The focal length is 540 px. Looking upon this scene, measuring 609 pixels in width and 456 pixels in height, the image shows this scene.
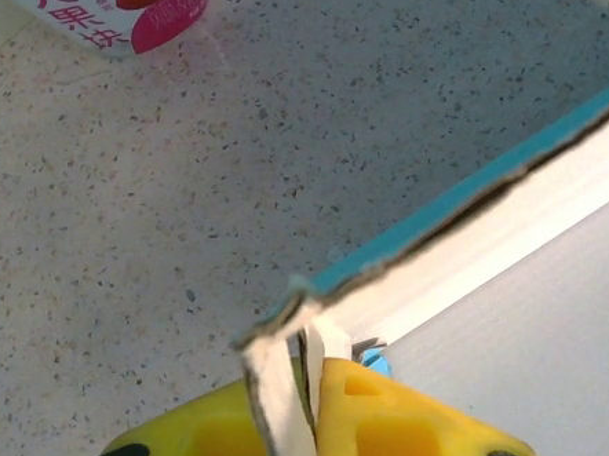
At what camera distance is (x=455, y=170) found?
0.739 ft

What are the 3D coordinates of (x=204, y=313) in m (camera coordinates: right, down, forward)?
(-0.042, 0.036, 0.229)

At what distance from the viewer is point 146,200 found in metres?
0.240

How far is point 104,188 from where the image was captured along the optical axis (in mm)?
243

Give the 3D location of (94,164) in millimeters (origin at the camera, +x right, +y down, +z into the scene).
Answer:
(-97, -29, 246)

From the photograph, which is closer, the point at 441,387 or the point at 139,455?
the point at 139,455

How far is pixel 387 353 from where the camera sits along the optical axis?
214mm

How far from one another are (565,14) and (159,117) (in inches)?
7.41

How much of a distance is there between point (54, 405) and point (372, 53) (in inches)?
8.10

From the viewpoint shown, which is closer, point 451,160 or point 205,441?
point 205,441

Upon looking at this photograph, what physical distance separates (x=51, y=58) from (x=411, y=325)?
209mm

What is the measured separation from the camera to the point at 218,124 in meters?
0.241

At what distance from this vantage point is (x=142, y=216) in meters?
0.239

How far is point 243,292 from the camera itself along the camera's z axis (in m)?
0.228

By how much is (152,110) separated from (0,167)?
77 mm

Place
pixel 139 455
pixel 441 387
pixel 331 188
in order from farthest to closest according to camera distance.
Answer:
pixel 331 188 > pixel 441 387 > pixel 139 455

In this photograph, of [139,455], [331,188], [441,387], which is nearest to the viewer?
[139,455]

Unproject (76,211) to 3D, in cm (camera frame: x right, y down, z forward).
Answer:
(-10.3, -0.8, 24.3)

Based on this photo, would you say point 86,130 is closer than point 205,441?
No

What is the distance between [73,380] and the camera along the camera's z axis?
0.232 meters

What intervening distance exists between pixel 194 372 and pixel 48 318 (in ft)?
0.231

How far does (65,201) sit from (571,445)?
0.231 m

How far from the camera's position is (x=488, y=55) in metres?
0.230
